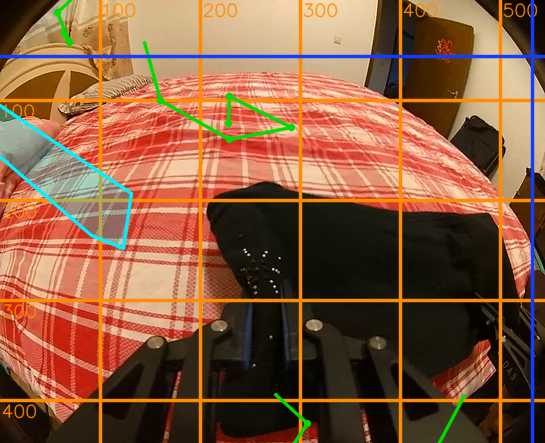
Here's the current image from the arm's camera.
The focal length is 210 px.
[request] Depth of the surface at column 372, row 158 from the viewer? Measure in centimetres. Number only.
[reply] 31.0
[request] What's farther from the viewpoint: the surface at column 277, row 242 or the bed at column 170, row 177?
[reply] bed at column 170, row 177
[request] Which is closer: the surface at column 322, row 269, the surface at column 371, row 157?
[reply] surface at column 322, row 269
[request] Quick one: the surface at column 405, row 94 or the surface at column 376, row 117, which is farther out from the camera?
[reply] surface at column 405, row 94
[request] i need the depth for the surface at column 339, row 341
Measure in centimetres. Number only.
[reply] 6.7
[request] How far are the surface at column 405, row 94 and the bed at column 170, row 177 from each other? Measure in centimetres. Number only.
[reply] 330.6
